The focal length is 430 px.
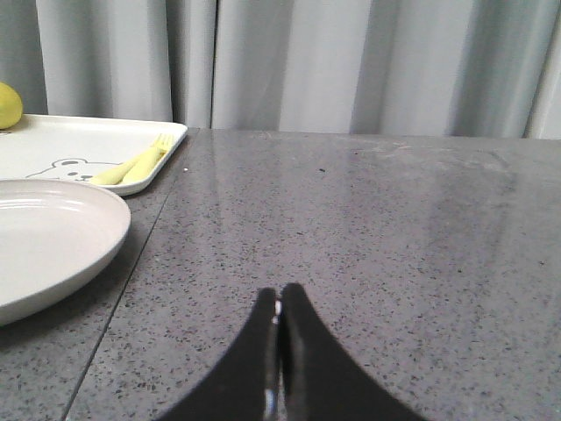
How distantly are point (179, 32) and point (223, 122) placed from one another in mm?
148

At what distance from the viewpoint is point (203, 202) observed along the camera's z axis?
0.425 m

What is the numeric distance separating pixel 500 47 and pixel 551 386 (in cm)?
61.9

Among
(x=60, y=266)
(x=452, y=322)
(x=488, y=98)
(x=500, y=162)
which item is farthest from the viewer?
(x=488, y=98)

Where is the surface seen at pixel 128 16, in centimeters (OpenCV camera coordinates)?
(-21.6, -26.5, 62.8)

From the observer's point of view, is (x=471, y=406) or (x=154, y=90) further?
(x=154, y=90)

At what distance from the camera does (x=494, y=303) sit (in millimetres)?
295

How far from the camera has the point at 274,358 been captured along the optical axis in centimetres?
8.0

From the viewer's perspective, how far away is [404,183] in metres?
0.505

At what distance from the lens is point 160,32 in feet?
2.100

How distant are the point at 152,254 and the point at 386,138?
18.90 inches

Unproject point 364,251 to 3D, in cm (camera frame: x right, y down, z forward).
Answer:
(7.0, 4.2, 35.2)

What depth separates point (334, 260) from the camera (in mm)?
335

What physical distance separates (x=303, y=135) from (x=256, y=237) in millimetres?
358

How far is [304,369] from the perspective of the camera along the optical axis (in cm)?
7.4

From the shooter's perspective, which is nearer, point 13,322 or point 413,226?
point 13,322

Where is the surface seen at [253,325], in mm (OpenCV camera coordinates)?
(-5, 26, 91)

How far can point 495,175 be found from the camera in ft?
1.809

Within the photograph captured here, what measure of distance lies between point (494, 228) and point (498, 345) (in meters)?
0.176

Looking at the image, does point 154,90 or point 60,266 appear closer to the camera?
point 60,266

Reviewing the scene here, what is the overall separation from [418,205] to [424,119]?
33.9 centimetres

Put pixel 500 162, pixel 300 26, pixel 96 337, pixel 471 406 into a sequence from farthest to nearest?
pixel 300 26
pixel 500 162
pixel 96 337
pixel 471 406

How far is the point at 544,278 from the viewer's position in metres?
0.329
